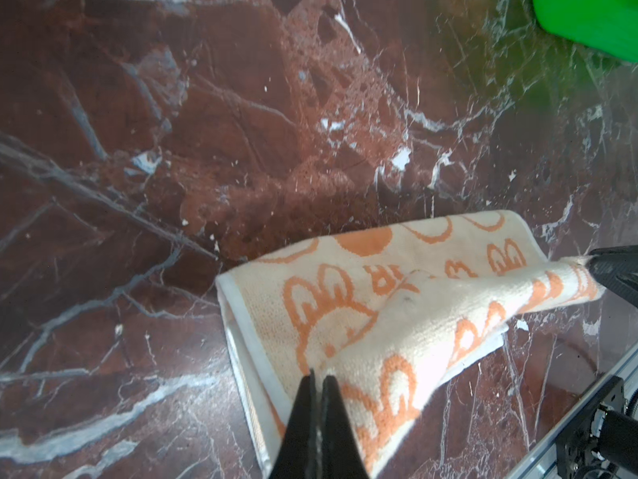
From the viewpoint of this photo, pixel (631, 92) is 432 millimetres away.
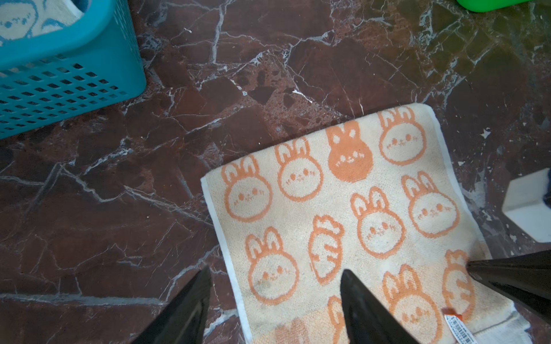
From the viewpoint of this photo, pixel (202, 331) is 87 millimetres away.
